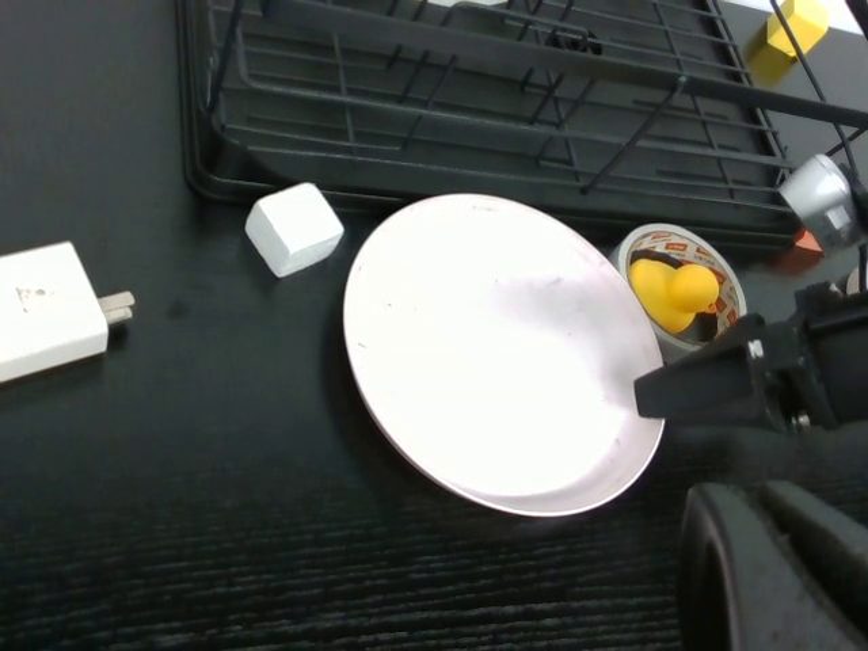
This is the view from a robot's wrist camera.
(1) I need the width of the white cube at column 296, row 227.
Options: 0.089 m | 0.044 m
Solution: 0.044 m
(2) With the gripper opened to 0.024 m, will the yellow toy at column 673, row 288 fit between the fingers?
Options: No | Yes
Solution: No
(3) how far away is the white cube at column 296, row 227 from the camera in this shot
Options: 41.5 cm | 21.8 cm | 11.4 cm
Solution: 41.5 cm
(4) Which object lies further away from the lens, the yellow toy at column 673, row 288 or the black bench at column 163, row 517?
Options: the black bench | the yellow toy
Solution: the yellow toy
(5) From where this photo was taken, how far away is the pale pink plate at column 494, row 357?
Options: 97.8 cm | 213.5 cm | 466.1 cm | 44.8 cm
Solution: 44.8 cm
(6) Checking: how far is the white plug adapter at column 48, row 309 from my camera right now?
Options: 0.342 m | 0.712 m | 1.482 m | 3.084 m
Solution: 0.342 m
